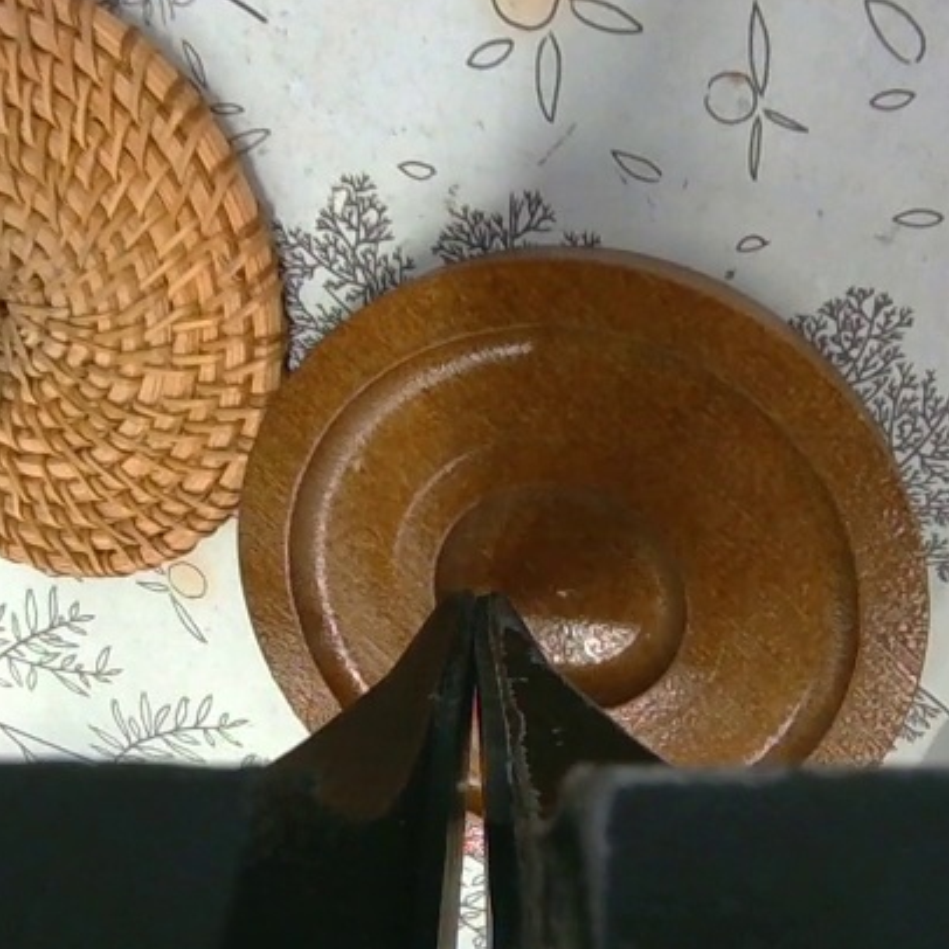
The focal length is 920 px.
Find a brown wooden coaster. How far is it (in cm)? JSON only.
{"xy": [590, 435], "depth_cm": 13.4}
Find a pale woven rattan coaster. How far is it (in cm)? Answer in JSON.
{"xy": [1, 167], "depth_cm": 15.2}
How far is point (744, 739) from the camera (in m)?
0.146
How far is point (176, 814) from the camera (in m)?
0.033
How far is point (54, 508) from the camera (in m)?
0.177
